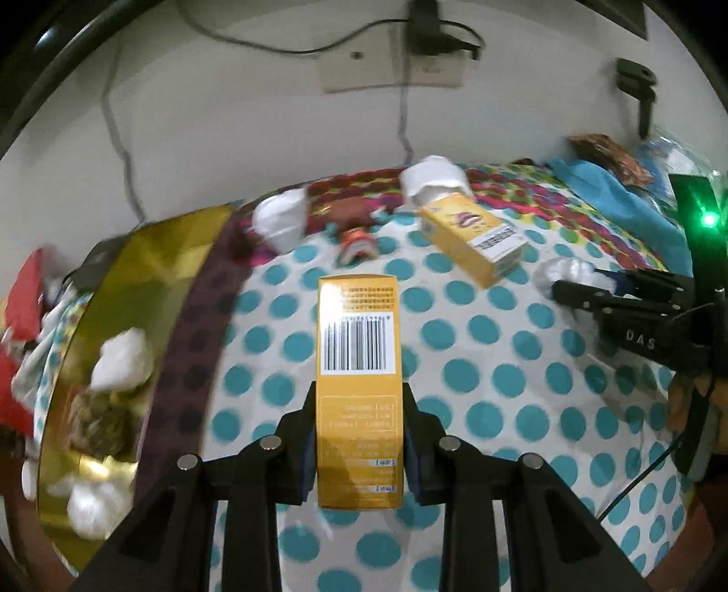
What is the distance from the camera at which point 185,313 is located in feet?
0.502

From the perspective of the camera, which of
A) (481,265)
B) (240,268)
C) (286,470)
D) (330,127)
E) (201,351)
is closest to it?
(286,470)

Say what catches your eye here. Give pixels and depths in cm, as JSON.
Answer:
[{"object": "dotted cloth", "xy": [501, 378], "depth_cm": 16.0}, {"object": "tall yellow box", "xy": [360, 364], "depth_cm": 9.4}, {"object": "gold tin", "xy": [132, 283], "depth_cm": 23.4}]

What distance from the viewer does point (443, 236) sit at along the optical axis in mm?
216

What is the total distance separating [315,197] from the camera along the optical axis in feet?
0.994

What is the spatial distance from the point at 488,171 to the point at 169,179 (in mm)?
435

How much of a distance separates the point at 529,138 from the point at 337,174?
296 millimetres

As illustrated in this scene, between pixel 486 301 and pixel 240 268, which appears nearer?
pixel 486 301

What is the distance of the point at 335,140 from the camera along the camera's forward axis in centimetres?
29.6

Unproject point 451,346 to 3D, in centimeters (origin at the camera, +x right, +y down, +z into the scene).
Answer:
(6.1, 2.1, 17.8)

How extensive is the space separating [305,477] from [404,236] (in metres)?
0.219

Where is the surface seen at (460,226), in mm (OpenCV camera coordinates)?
(80, -70, 203)

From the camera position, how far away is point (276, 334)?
7.82 inches

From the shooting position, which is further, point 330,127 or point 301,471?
point 330,127

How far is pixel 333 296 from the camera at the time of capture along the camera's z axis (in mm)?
103

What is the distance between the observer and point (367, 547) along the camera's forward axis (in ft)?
0.365

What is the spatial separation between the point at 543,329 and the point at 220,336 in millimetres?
244

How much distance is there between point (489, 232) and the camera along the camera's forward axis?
0.642 ft
